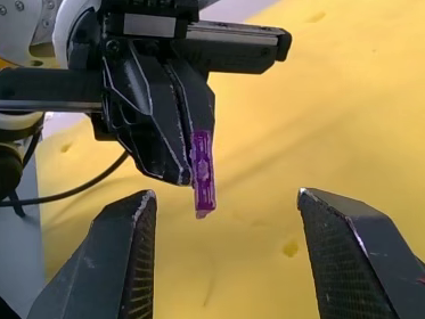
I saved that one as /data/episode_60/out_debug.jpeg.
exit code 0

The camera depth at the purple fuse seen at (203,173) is 102 mm.
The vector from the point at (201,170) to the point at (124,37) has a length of 73 mm.
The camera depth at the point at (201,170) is 102 mm.
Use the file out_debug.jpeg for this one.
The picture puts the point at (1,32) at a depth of 246 mm.
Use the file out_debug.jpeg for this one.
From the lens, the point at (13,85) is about 153 mm away.
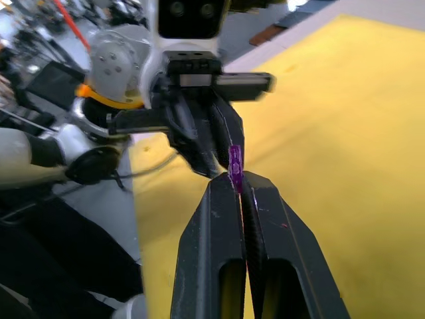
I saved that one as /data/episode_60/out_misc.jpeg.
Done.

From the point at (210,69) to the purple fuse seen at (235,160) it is 82 mm.
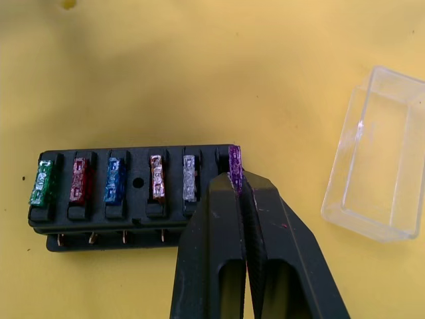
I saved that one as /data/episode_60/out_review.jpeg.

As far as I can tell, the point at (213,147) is 118 mm from the camera.
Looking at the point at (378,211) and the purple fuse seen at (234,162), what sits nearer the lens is the purple fuse seen at (234,162).
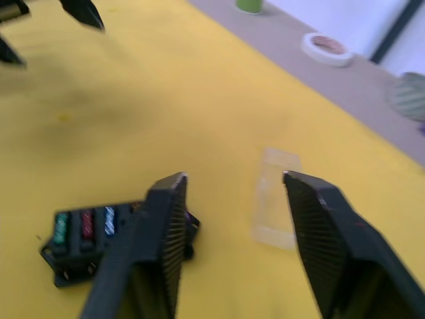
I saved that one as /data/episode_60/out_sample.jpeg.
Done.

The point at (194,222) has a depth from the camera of 206 mm.
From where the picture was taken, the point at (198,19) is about 496 mm away.
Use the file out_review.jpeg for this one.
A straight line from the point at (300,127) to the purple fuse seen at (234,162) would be 71 mm long.
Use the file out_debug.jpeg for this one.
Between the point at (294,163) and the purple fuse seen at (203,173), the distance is 253 mm.
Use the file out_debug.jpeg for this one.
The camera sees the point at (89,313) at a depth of 60 mm.
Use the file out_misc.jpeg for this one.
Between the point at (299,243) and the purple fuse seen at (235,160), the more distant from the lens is the purple fuse seen at (235,160).
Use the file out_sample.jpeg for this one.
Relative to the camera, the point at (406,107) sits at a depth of 432 mm.
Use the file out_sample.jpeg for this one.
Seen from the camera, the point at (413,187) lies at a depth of 299 mm.
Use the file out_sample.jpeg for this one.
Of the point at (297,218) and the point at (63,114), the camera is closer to the point at (297,218).
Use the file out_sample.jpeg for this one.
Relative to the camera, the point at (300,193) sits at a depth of 84 mm.
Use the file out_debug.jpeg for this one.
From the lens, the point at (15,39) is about 248 mm away.
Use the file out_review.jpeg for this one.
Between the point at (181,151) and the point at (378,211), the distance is 106 mm.
